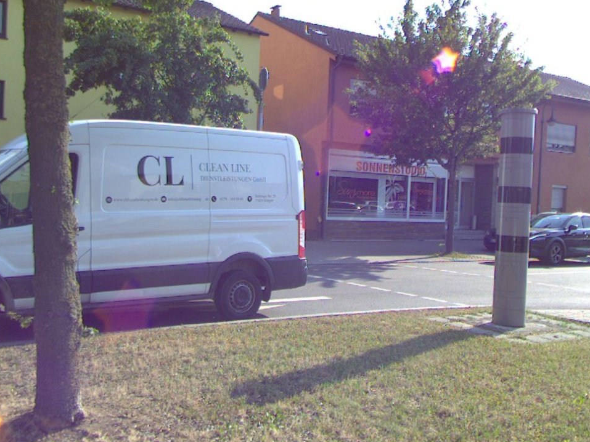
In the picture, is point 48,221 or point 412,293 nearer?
point 48,221

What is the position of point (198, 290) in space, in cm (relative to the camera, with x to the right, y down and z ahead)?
(-121, 83, 753)

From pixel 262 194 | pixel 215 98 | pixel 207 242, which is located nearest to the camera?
pixel 207 242

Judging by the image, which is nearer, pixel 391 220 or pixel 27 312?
pixel 27 312

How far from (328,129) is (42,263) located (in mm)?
20263

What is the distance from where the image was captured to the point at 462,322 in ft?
24.5

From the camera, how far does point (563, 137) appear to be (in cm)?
3158

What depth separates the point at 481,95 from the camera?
2061 centimetres

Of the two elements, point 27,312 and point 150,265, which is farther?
point 150,265

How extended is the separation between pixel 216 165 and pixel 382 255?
11.6 m

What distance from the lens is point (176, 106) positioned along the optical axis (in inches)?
588

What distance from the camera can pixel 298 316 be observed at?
749cm

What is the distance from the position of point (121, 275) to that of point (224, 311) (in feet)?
5.59

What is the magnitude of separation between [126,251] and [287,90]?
1914 cm

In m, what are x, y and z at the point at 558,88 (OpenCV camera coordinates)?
(12.93, -6.27, 30.50)

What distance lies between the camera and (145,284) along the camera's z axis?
7102mm

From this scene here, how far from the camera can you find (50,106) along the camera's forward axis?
10.9 feet

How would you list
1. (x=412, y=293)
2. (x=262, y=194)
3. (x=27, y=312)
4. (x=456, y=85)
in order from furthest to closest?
1. (x=456, y=85)
2. (x=412, y=293)
3. (x=262, y=194)
4. (x=27, y=312)

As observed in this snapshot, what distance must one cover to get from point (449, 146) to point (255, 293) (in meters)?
14.4

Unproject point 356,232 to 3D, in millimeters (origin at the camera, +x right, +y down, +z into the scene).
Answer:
(2423, 439, 24729)

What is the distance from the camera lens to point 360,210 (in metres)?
24.9

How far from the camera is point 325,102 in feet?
76.0

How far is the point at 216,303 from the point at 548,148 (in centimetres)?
2633
